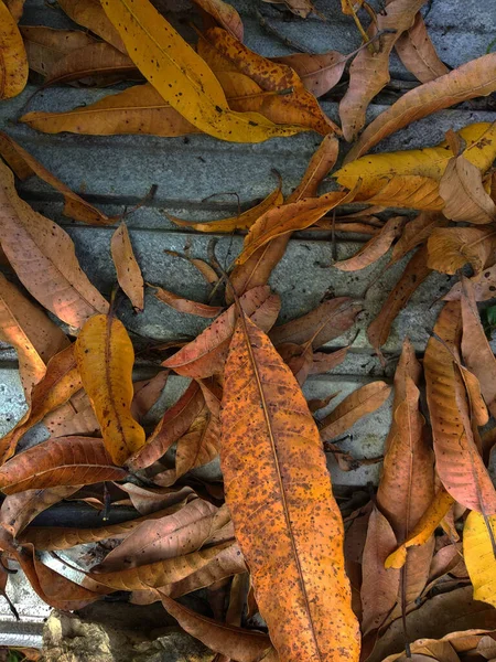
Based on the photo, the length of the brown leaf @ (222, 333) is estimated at 7 cm.
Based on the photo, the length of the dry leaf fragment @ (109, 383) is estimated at 8 cm.
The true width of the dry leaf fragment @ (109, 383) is 3 cm.
